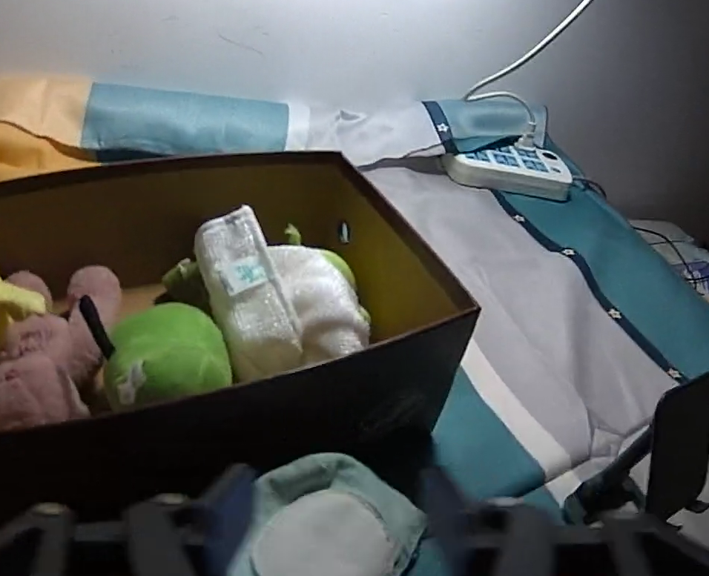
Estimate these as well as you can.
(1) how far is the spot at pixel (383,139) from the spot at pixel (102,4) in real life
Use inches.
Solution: 14.8 inches
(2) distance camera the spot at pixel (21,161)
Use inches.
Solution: 18.7 inches
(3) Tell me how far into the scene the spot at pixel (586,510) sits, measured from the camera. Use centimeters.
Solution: 32.1 centimeters
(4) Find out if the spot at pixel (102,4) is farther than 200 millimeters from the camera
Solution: yes
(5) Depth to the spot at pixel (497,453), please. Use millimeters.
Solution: 355 millimeters
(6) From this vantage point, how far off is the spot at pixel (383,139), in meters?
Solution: 0.676 meters
